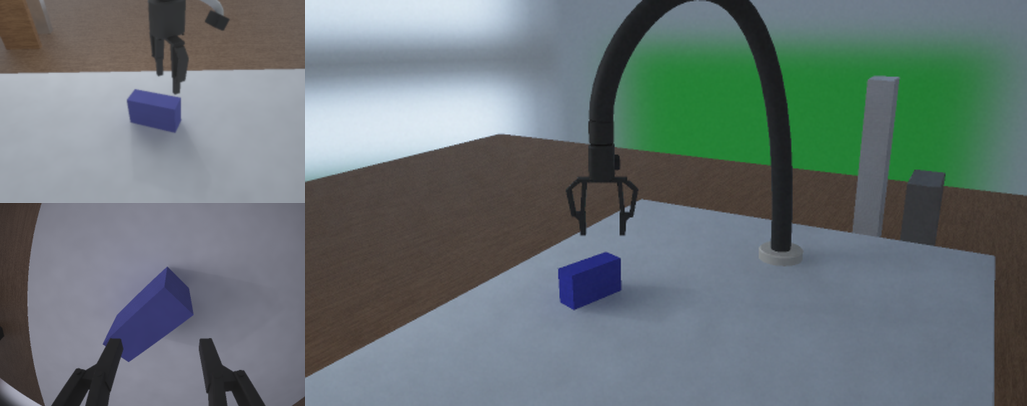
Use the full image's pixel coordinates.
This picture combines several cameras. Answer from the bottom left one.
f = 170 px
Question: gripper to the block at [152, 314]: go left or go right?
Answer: Left

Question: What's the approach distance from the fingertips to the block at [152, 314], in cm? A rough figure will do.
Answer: 4 cm

